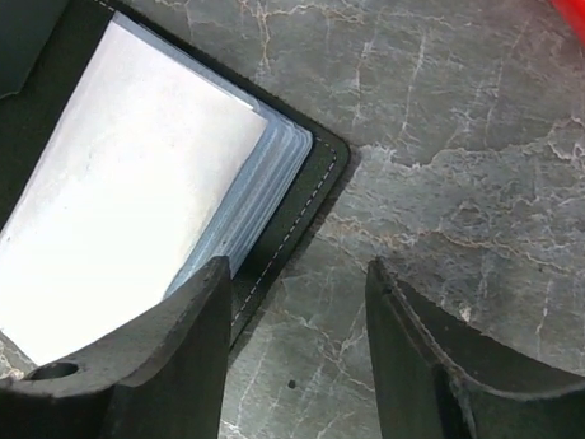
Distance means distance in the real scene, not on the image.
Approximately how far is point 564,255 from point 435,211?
3.5 cm

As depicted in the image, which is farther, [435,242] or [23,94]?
[23,94]

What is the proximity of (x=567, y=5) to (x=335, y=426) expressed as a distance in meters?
0.123

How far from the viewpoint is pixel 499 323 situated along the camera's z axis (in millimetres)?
147

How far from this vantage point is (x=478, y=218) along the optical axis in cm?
14.7

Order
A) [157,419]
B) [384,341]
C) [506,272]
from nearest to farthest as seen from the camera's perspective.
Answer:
[157,419] → [384,341] → [506,272]

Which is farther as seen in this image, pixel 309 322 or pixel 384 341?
pixel 309 322

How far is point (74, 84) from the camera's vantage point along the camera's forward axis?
17.1 centimetres

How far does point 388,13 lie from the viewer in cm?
15.0

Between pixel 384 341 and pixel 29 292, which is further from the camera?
pixel 29 292

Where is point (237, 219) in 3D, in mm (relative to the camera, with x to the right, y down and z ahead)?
(-15, 0, 150)

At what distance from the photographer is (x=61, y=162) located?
162mm

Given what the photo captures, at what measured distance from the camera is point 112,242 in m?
0.155

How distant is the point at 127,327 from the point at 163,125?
0.069 metres

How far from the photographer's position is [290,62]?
158 millimetres

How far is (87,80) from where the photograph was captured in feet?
0.537

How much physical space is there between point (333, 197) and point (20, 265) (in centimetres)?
9.6

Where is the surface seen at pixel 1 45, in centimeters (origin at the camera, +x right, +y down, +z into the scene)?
(-9.5, -5.7, 17.9)

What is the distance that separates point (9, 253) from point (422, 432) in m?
0.143

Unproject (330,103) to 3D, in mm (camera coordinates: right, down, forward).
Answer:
(11, -33, 155)

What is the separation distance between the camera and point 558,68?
0.459ft

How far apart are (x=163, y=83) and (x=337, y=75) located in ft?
0.159

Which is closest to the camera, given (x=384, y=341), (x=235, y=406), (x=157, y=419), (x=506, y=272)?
(x=157, y=419)
